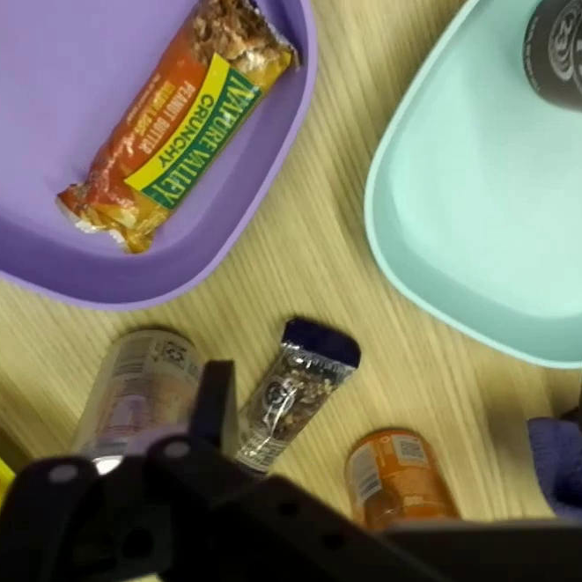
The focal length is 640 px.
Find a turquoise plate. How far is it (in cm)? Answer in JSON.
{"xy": [562, 223], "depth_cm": 32.7}
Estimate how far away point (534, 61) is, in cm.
27.4
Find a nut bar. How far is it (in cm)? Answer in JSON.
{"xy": [225, 60], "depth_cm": 25.8}
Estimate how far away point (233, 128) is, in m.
0.272
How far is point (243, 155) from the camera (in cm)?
29.7
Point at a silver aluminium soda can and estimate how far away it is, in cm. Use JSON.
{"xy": [147, 381], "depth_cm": 29.1}
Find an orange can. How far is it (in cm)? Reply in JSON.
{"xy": [394, 478], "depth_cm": 33.9}
